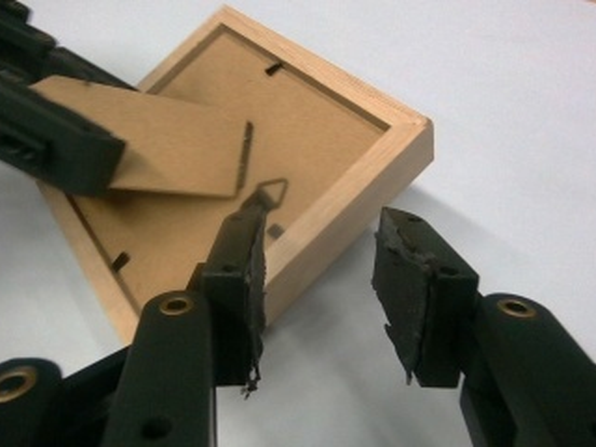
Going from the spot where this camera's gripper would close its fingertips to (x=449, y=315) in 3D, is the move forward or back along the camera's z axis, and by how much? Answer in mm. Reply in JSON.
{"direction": "back", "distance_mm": 42}

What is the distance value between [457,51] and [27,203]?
26.7cm

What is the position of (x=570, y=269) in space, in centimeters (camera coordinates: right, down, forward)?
(10.7, 1.8, 16.3)

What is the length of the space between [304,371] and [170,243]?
0.066 meters

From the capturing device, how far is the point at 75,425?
0.059 m

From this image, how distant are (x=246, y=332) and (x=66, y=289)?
0.440ft

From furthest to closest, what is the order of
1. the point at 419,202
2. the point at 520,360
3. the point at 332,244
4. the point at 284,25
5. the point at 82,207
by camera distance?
1. the point at 284,25
2. the point at 419,202
3. the point at 82,207
4. the point at 332,244
5. the point at 520,360

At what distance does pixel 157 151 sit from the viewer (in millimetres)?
138

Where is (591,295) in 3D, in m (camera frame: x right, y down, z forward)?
(0.110, 0.027, 0.156)

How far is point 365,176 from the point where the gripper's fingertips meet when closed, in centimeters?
3.0

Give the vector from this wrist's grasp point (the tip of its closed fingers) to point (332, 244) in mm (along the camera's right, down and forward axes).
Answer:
(7, 0, 19)

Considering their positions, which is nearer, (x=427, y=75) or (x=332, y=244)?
(x=332, y=244)

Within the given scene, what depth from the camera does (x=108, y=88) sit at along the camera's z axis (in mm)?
141

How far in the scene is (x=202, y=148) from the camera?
14.3cm

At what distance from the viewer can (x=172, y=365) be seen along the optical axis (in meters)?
0.055

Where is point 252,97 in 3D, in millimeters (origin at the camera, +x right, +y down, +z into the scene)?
(-18, -50, 160)

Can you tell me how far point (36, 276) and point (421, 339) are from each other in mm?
174

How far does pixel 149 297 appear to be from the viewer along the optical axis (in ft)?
0.413

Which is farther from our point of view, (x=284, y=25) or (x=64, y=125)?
(x=284, y=25)

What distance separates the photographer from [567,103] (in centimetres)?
22.3

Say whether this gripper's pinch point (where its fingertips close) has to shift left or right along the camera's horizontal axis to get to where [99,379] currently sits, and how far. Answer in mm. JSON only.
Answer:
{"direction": "left", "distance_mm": 36}

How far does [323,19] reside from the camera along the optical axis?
0.973ft

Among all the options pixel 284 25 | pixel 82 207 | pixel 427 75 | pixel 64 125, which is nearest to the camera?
pixel 64 125

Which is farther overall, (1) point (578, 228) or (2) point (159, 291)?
(1) point (578, 228)

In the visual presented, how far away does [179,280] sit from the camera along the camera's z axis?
4.93 inches

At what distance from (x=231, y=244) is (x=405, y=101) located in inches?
7.25
